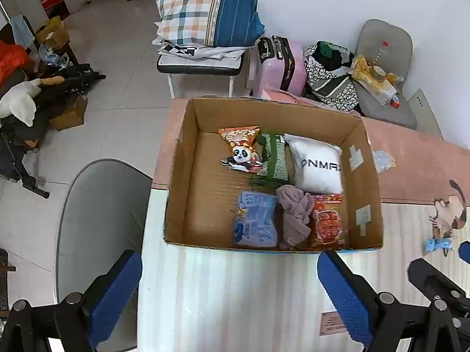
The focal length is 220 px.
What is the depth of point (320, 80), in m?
0.966
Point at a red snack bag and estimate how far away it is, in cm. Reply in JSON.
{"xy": [327, 233], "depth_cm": 35.7}
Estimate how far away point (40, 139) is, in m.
1.303
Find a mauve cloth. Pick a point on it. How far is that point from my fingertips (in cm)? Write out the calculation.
Where the fingertips would meet: pixel (227, 244), depth ≈ 13.1 cm
Mauve cloth: pixel (297, 204), depth ≈ 35.9 cm
Forward = object depth - fingertip depth = 35.9 - 13.1 = 22.8 cm
Right of the fingertips ≈ 11.7 cm
Down from the fingertips ≈ -0.5 cm
Straight-line distance = √(forward² + right² + down²) = √(22.8² + 11.7² + (-0.5)²) = 25.6 cm
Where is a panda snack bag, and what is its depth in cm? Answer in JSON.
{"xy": [243, 158], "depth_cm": 40.8}
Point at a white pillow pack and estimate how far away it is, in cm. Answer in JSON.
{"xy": [317, 160], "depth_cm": 38.1}
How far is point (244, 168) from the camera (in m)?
0.405
